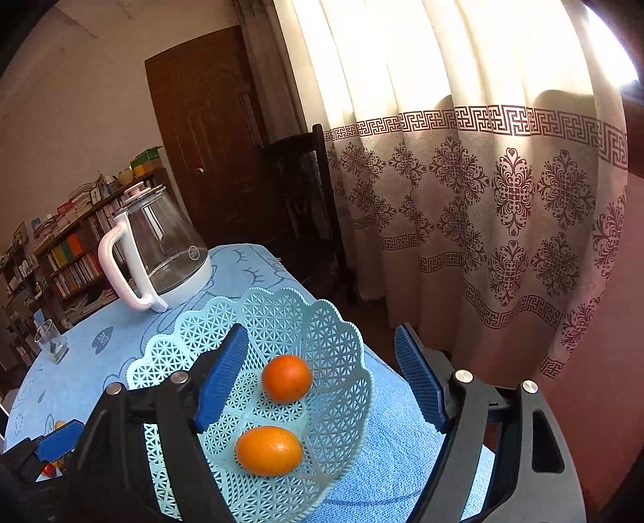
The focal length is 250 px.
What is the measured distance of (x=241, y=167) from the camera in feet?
5.827

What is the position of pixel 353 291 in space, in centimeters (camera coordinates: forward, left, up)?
(127.1, -17.9, -14.7)

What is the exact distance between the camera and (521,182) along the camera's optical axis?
280 millimetres

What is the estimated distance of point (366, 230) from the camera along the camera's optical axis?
3.429 feet

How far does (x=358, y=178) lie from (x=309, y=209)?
35.5cm

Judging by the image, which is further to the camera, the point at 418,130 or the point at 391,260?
the point at 391,260

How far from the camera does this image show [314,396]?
175 mm

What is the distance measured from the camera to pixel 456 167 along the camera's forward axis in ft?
1.706

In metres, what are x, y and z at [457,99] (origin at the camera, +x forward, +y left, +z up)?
(0.337, -0.260, 0.311)

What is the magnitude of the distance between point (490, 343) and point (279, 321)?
1.677ft

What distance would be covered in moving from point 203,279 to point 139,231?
0.450ft

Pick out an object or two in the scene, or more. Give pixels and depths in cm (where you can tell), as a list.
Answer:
- light blue lattice basket (282, 314): 22.2 cm
- drinking glass (51, 342)
- dark chair (306, 210): 124.9 cm
- glass kettle (157, 258)
- patterned curtain (504, 202): 32.0 cm

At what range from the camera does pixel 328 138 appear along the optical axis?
1.011 metres

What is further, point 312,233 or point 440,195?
point 312,233

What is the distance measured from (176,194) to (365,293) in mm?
1572

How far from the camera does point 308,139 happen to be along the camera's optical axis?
98.4 cm

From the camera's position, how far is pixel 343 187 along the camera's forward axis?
1112mm

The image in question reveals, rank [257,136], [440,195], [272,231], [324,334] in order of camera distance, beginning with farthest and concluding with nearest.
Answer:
[272,231] → [257,136] → [440,195] → [324,334]
